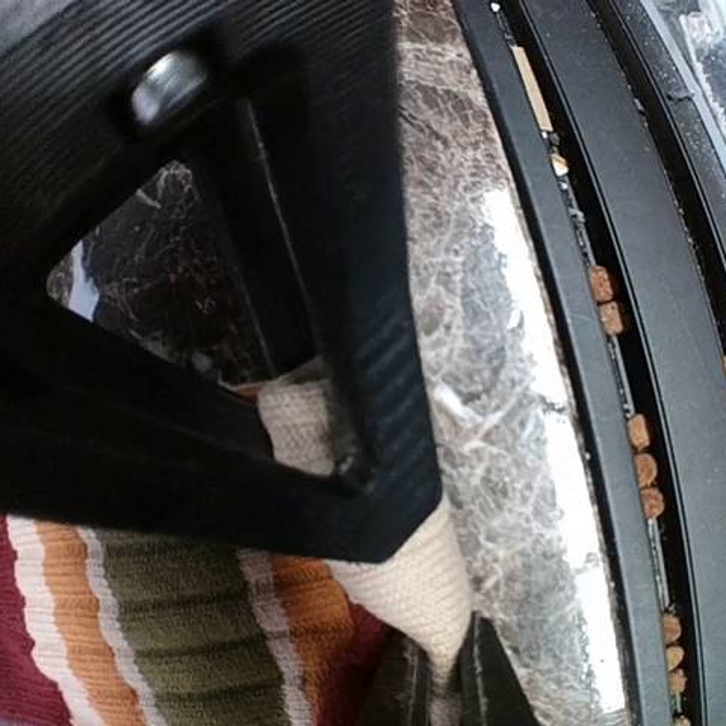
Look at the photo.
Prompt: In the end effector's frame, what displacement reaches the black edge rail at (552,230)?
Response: right: 25 mm, up: 66 mm and forward: 56 mm

